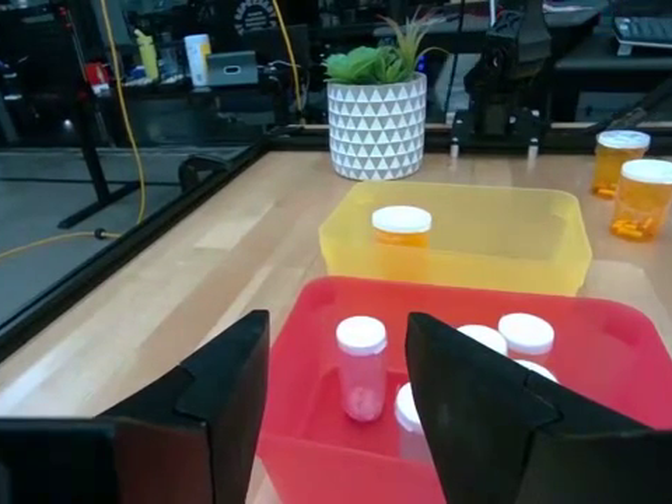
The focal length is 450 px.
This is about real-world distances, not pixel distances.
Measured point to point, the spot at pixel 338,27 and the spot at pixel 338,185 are 1914 millimeters apart.
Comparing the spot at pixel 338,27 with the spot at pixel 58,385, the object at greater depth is the spot at pixel 338,27.
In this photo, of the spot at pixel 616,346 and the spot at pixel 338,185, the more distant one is the spot at pixel 338,185.
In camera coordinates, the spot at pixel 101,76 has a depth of 2149 millimeters.
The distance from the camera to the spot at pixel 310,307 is 283 millimeters.
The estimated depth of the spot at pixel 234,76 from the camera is 1916 millimeters.
